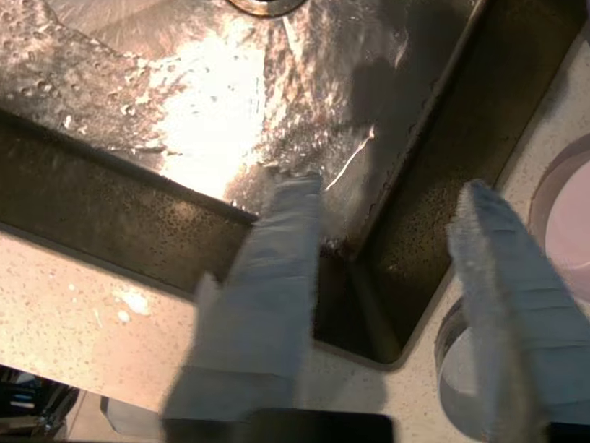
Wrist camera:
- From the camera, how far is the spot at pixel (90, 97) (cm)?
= 52.9
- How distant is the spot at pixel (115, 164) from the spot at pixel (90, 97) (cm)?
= 7.5
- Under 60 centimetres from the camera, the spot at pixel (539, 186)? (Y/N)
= Y
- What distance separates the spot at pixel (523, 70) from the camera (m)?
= 0.367
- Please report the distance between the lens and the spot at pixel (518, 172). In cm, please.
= 33.5
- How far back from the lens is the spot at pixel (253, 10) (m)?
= 0.511
